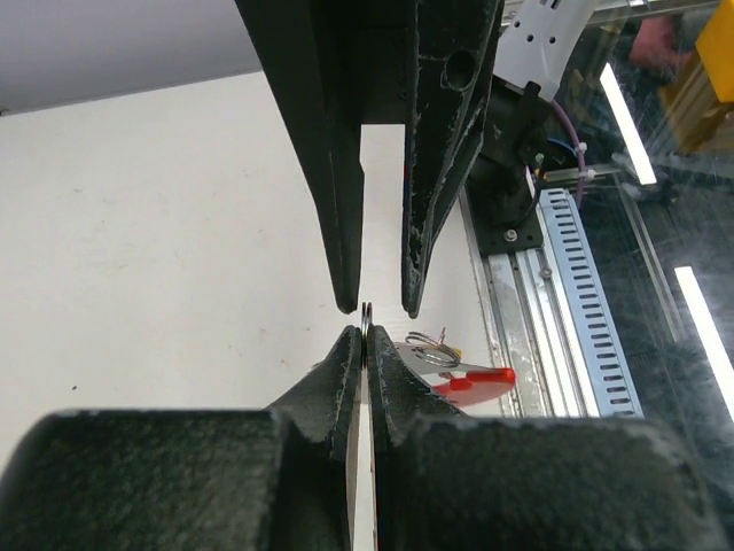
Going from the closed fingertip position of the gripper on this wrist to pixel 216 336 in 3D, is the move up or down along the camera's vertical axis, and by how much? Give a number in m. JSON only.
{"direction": "down", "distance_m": 0.045}

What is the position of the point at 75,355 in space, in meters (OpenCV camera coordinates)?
(-0.332, 0.085, 0.506)

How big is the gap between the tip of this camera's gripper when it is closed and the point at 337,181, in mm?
50

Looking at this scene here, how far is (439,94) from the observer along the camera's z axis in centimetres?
11.8

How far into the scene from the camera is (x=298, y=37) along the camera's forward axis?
4.49 inches

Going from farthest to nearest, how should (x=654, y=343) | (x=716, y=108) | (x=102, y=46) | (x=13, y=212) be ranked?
(x=102, y=46)
(x=13, y=212)
(x=716, y=108)
(x=654, y=343)

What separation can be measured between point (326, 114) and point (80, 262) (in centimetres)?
55.3

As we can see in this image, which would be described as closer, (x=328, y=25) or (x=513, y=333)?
(x=328, y=25)

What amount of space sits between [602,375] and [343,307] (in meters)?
0.370

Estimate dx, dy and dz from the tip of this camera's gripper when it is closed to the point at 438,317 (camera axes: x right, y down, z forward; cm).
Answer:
(7.5, 2.1, 32.4)

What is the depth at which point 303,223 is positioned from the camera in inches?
21.27

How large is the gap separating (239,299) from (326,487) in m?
0.477

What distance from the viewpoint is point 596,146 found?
1.755 ft

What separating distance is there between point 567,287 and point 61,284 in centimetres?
59.1

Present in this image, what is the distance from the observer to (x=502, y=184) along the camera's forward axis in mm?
483

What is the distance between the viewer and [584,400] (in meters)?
0.424

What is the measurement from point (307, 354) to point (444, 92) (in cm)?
38.8

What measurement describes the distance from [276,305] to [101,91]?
1.701 feet

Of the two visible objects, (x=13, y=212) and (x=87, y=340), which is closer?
(x=87, y=340)

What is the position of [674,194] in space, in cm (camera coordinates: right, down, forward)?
(34.4, -9.6, 49.7)

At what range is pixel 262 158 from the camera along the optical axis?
588 mm

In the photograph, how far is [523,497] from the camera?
31 mm

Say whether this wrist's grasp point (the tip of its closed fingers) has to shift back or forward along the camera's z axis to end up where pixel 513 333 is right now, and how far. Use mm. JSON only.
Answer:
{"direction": "forward", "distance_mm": 308}

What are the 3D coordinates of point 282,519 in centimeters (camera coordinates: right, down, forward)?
(-0.6, 1.8, 3.4)

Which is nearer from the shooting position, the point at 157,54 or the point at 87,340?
the point at 87,340

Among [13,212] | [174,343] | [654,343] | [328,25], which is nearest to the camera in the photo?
[328,25]

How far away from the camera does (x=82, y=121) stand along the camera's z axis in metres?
0.658
